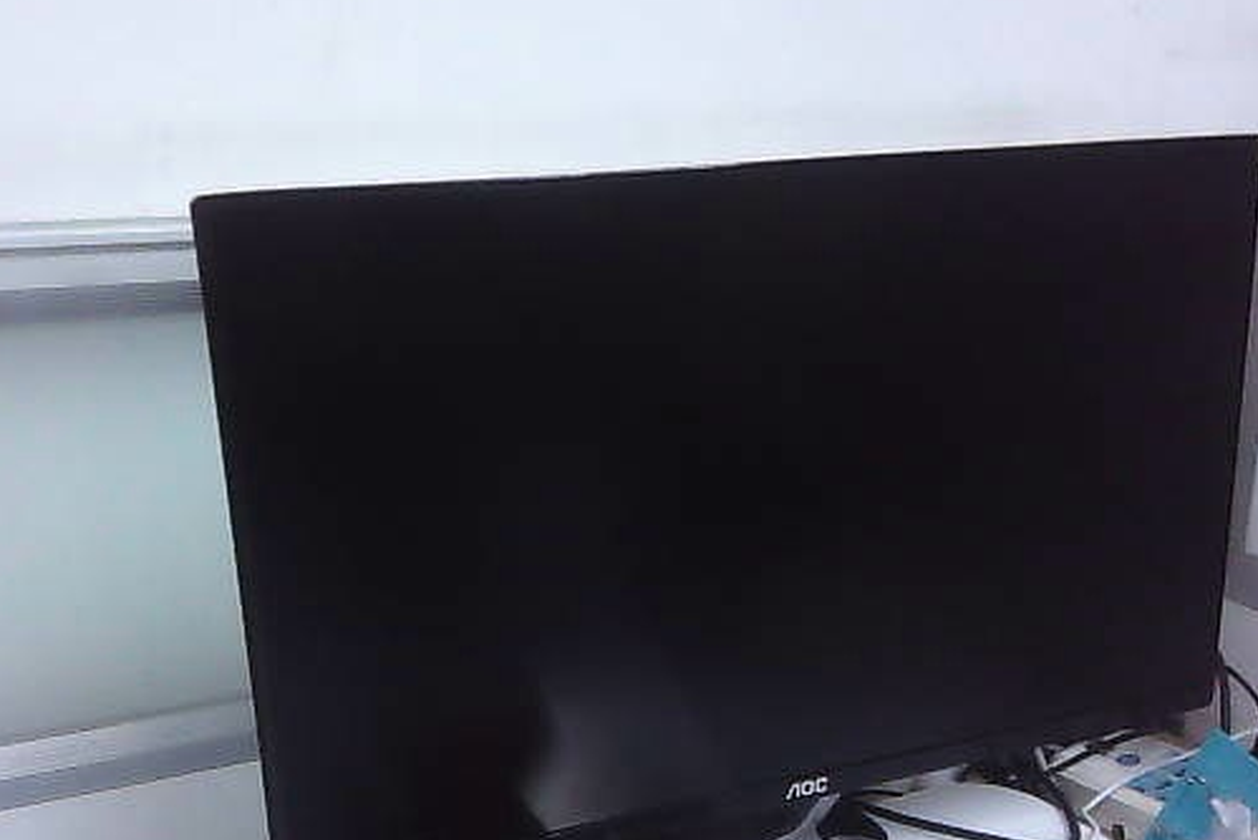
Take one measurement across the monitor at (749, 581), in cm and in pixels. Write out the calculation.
Actual size ≈ 31.4 cm
Edges: (725, 167), (763, 806)
Apparent size = sqrt((763 - 725)^2 + (806 - 167)^2) = 640 px
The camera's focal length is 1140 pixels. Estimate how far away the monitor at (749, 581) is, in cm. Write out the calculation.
Depth = focal length * actual size / apparent size = 1140 * 31.4 / 640 = 55.9 cm
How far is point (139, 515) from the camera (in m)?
0.664
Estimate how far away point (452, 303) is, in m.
0.475
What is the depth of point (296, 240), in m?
0.453
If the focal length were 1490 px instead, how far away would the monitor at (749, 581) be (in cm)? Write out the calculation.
Depth = focal length * actual size / apparent size = 1490 * 31.4 / 640 = 73.1 cm
